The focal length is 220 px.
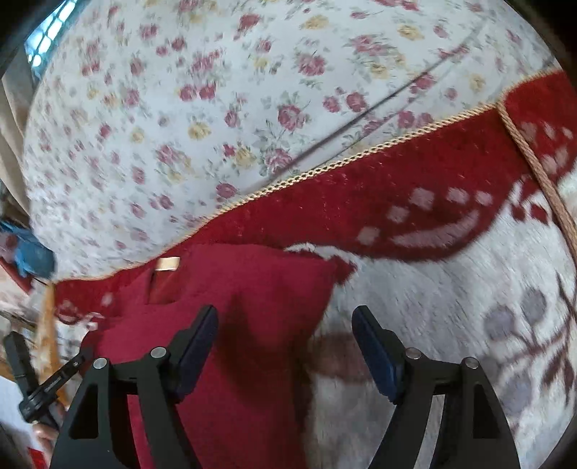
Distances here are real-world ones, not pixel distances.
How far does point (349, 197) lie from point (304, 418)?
0.591ft

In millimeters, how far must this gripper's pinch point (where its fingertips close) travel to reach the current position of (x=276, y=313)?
14

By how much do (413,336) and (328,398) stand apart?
62 millimetres

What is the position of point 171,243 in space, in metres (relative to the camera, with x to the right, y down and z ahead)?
(-0.181, -0.008, 0.320)

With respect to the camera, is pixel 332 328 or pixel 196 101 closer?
pixel 332 328

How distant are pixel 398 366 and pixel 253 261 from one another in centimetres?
13.5

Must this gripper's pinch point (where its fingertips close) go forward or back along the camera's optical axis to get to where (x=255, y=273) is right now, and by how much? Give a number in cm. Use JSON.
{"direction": "forward", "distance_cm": 3.7}

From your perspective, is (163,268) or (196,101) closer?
(196,101)

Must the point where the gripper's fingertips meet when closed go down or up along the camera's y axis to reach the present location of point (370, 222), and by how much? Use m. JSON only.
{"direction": "up", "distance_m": 0.057}

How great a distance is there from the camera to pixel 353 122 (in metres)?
0.187

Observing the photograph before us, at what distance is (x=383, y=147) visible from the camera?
197 mm

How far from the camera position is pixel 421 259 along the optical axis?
12.9 cm

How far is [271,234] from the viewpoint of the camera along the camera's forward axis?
0.726 ft

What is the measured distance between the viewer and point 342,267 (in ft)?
0.508

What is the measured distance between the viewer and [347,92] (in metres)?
0.169

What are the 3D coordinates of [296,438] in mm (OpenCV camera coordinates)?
(7, 113, 96)

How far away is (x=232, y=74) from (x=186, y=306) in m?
0.238

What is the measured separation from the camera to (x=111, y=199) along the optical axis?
0.283 meters

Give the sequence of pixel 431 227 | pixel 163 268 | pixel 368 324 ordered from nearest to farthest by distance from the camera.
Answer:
pixel 368 324, pixel 431 227, pixel 163 268

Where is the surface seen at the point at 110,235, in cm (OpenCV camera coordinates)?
(-33.4, -2.6, 32.7)

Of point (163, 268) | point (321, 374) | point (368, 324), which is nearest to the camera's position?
point (368, 324)

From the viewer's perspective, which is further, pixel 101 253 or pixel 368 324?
pixel 101 253

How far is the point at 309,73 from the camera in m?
0.166

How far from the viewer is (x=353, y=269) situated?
0.491 ft

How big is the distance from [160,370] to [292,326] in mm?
89

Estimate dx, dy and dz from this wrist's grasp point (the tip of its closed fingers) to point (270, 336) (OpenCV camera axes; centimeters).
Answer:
(-1.0, 1.9, 0.2)

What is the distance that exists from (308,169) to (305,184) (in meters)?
0.017
